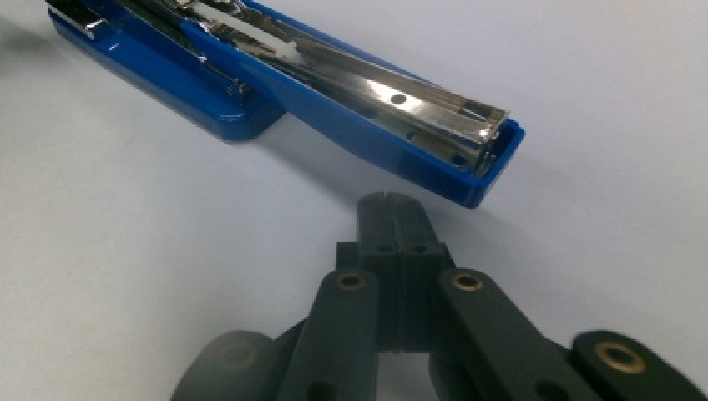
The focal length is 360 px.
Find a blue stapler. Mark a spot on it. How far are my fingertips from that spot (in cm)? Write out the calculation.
Where the fingertips would meet: at (382, 221), depth ≈ 11.2 cm
Blue stapler: at (239, 65), depth ≈ 11.7 cm
Ahead = object depth - fingertip depth = 11.7 - 11.2 = 0.5 cm
Right of the fingertips ≈ -4.6 cm
Down from the fingertips ≈ -5.0 cm
Distance = √(ahead² + right² + down²) = √(0.5² + (-4.6)² + (-5.0)²) = 6.8 cm
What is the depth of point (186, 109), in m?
0.14
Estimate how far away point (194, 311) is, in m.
0.10
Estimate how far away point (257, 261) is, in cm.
11.2
